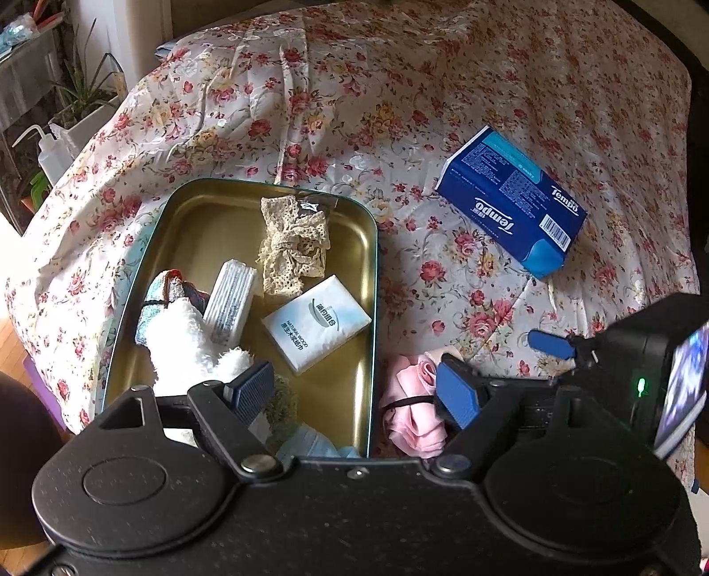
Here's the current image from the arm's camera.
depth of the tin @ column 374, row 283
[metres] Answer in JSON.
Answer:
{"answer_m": 0.261}
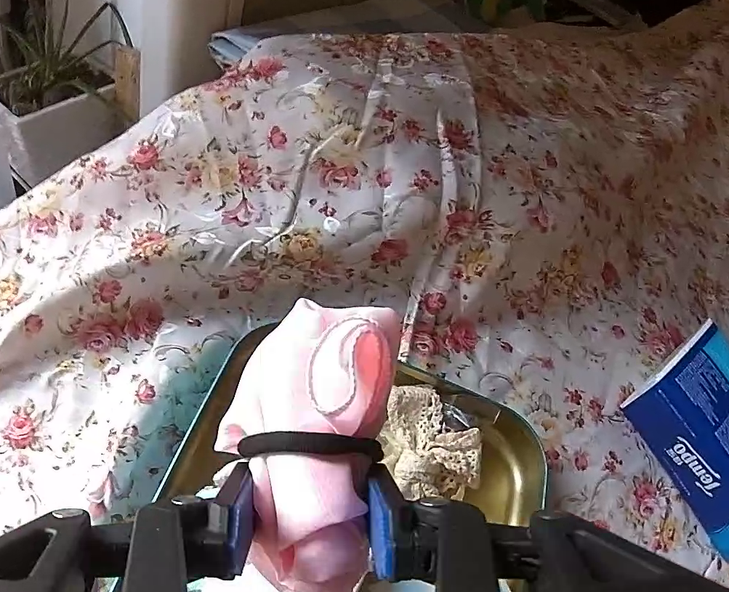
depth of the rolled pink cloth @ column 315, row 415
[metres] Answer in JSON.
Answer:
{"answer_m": 0.128}
